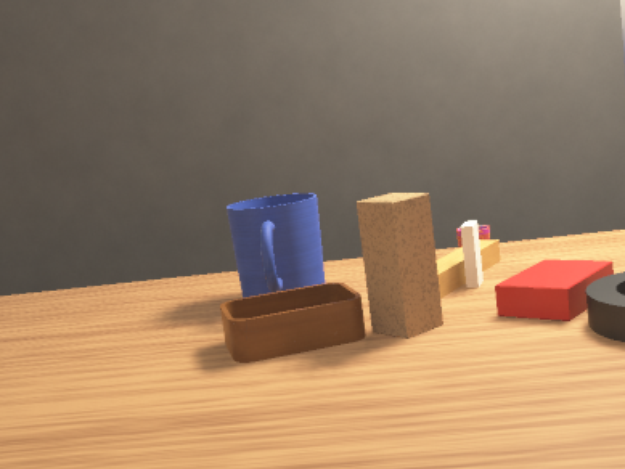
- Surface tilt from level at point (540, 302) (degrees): 90
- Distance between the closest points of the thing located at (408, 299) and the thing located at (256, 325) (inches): 0.2
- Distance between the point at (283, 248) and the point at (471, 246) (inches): 6.4
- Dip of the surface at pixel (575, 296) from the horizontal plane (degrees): 90
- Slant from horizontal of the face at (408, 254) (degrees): 90
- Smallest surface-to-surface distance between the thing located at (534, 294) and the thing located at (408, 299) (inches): 1.7
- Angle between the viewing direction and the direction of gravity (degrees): 81
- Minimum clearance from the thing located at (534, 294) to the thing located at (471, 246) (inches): 2.3
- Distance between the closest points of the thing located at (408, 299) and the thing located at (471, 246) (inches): 3.7
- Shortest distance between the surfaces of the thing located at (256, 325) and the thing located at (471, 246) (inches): 4.7
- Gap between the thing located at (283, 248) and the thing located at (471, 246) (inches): 5.1
